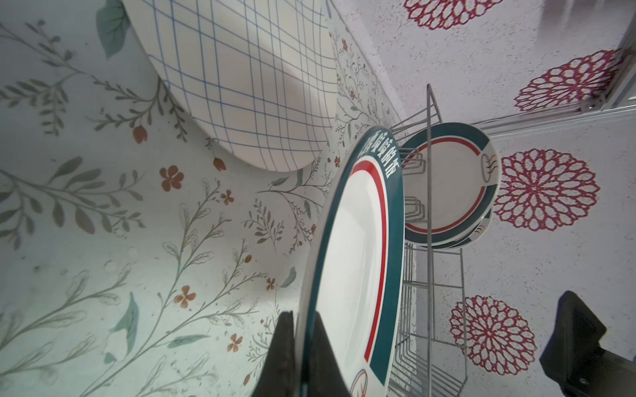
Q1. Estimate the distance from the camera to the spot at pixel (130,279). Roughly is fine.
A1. 13 centimetres.

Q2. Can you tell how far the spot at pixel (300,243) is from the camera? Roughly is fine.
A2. 25 centimetres.

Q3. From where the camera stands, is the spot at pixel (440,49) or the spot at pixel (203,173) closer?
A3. The spot at pixel (203,173).

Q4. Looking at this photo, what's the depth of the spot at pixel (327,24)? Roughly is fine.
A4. 33 centimetres.

